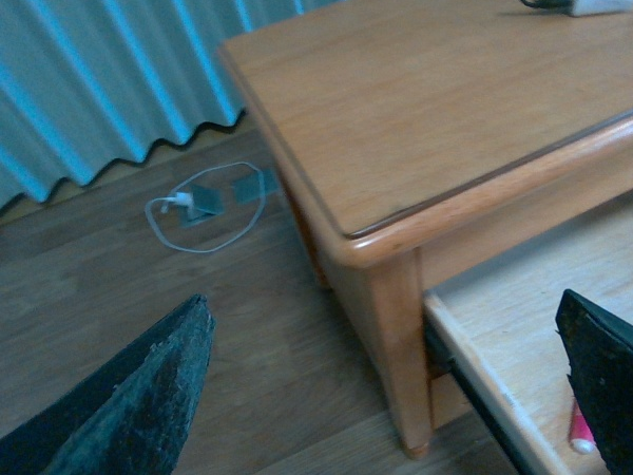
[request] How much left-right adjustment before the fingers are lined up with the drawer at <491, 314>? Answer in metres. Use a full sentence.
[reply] Measured left/right from the fingertips, the drawer at <491, 314> sits 0.139 m to the right.
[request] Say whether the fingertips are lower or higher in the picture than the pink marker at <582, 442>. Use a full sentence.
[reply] The fingertips are higher in the picture.
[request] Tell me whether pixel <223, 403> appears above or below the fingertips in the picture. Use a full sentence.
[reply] In the picture, pixel <223, 403> is below the fingertips.
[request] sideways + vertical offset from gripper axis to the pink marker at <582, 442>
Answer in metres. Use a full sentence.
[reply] The gripper should go 0.174 m to the right and 0.228 m down.
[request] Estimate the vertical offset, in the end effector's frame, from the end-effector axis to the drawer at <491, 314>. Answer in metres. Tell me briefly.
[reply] It's 0.209 m down in the gripper's frame.
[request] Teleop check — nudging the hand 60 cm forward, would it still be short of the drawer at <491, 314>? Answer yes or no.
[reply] no
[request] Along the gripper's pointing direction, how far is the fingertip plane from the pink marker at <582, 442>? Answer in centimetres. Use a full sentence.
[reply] The along-axis distance from the fingertips to the pink marker at <582, 442> works out to 11.0 cm.
